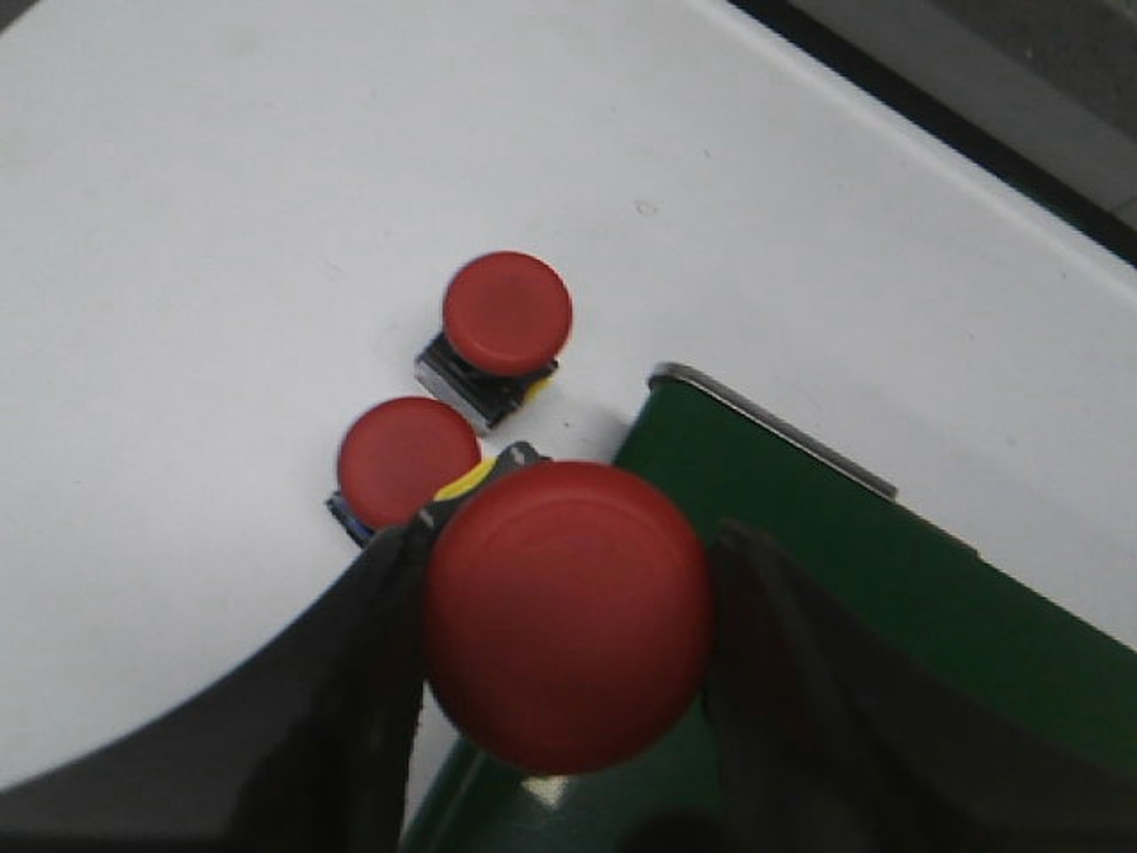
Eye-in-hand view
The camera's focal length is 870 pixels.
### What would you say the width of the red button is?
3.8 cm

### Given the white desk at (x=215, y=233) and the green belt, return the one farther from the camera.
the white desk

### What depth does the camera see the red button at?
11.1 cm

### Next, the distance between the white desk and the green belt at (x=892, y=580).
25.5 cm

